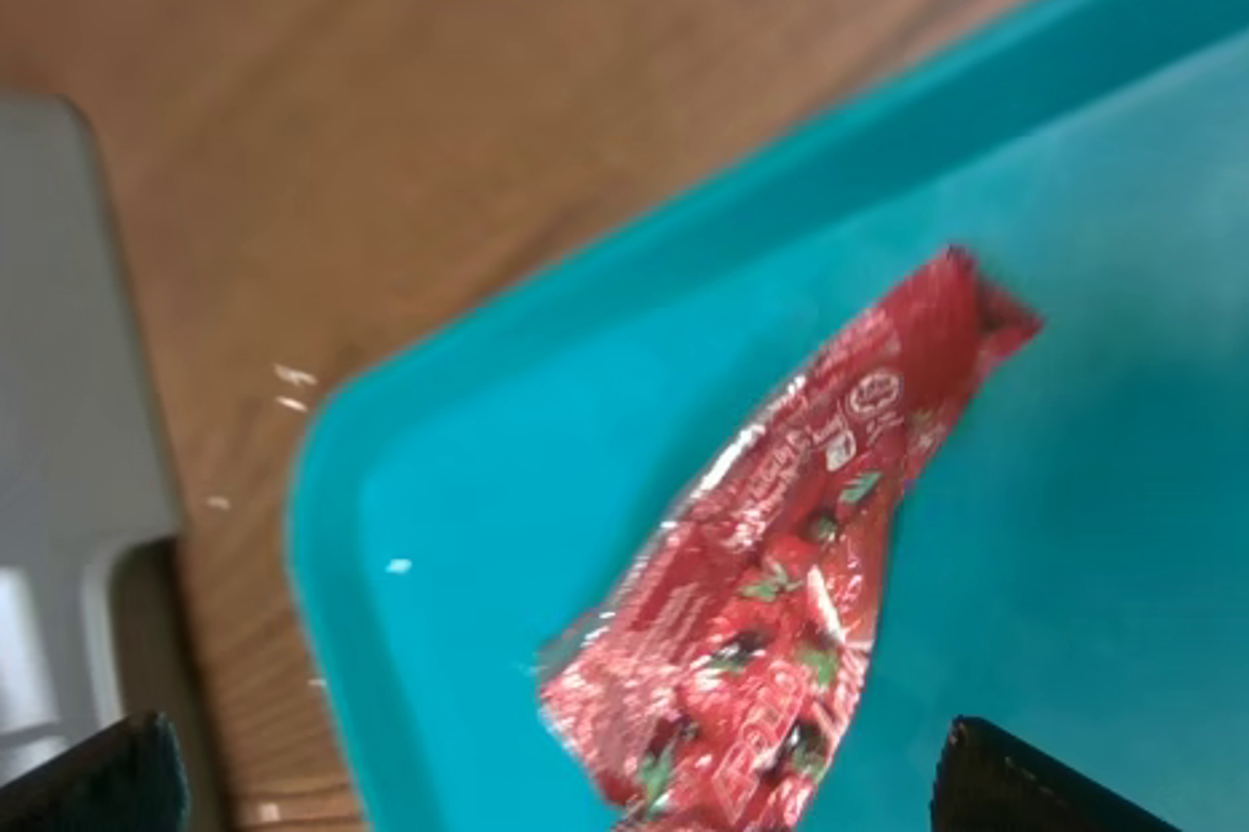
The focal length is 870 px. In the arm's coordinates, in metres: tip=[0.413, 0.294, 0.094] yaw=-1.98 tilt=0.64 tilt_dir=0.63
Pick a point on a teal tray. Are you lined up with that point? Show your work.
Teal tray: at (1154, 584)
Spot straight below the gripper: (786, 589)
Gap right in the image ≈ 0.058 m
Gap up in the image ≈ 0.005 m
Image right, in the arm's axes = (cos(yaw), sin(yaw)) = (cos(-1.98), sin(-1.98)) = (-0.398, -0.917)
Image up, in the arm's axes = (-sin(yaw), cos(yaw)) = (0.917, -0.398)
Move = gap right * image right + gap up * image up = 0.058 * (-0.398, -0.917) + 0.005 * (0.917, -0.398) = (-0.018, -0.055) m
New position = tip + move = (0.413, 0.294) + (-0.018, -0.055) = (0.395, 0.239) m
Distance to move = sqrt((-0.018)^2 + (-0.055)^2) = 0.058 m
Lined up (within 0.02 m)? 0.058 >= 0.02, so no
